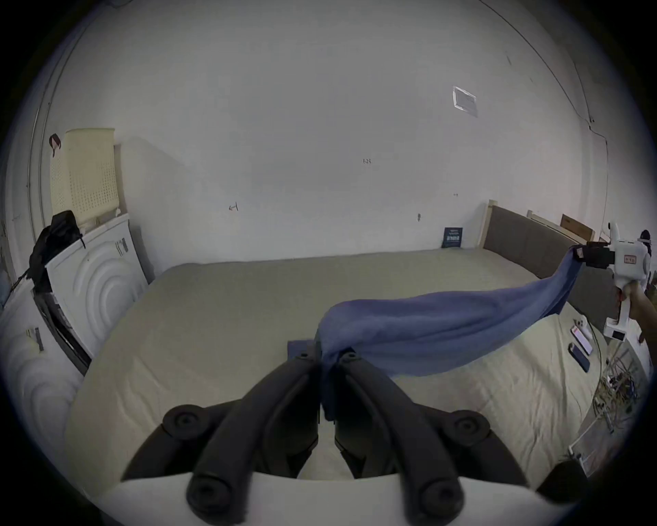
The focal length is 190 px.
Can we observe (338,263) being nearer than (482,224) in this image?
Yes

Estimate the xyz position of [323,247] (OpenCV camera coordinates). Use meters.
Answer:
(-0.030, -0.085, 0.979)

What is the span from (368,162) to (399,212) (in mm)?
311

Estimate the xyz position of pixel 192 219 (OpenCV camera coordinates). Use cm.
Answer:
(-67.1, -22.0, 78.9)

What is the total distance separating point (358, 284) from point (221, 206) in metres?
0.706

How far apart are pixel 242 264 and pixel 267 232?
197mm

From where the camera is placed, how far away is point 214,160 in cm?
69.4

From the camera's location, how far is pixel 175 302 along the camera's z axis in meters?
0.559

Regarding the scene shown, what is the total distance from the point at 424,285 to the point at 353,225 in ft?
1.486

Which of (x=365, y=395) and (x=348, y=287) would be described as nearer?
(x=365, y=395)

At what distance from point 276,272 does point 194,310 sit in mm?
367

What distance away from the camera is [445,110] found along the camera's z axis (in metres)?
0.732

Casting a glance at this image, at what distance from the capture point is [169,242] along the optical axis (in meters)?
0.806

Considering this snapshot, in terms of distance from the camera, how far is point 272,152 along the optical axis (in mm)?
737

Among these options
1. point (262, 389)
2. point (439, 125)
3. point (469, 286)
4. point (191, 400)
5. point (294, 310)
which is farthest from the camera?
point (439, 125)

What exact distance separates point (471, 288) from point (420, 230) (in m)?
0.486

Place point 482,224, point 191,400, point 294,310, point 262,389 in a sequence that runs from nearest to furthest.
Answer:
point 262,389, point 191,400, point 294,310, point 482,224

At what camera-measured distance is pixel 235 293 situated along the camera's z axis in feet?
2.106

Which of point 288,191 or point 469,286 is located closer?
point 469,286

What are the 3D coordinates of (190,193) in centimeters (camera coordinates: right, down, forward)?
(-65.9, -33.6, 73.3)

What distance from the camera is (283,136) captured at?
2.340 feet

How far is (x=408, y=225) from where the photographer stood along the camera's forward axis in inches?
39.94

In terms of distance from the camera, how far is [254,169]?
75.5 centimetres
